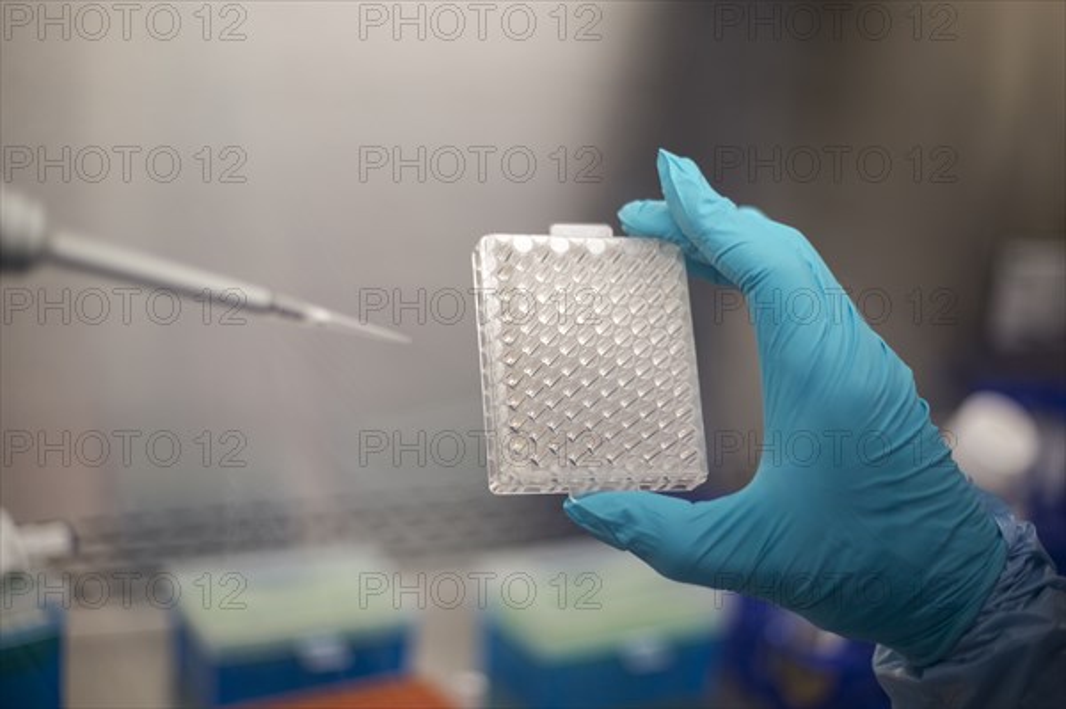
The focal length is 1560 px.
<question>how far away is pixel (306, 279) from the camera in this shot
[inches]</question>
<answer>Its depth is about 22 in.</answer>
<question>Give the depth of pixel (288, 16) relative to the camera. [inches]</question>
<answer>Somewhere near 21 in.</answer>
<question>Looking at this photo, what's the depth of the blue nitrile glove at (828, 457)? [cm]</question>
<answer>I'd estimate 49 cm.</answer>
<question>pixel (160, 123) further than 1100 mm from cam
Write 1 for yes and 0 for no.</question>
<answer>0</answer>
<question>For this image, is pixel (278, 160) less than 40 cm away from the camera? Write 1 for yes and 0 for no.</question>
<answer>0</answer>
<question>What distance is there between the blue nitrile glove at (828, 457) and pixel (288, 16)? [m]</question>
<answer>It comes to 0.24 m.</answer>
